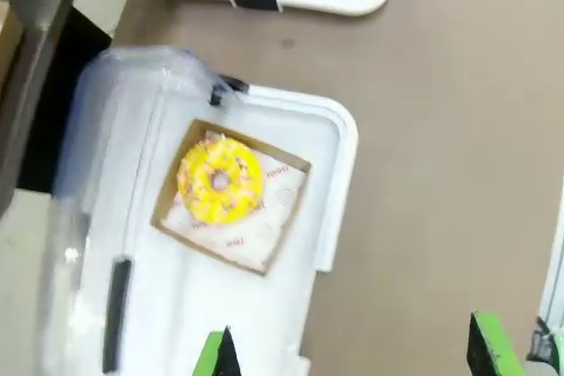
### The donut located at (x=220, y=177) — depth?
43.8 centimeters

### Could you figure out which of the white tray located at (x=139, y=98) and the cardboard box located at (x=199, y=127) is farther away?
the cardboard box

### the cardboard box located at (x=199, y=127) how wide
14.6 centimeters

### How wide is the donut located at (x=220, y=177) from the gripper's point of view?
9.0 centimeters

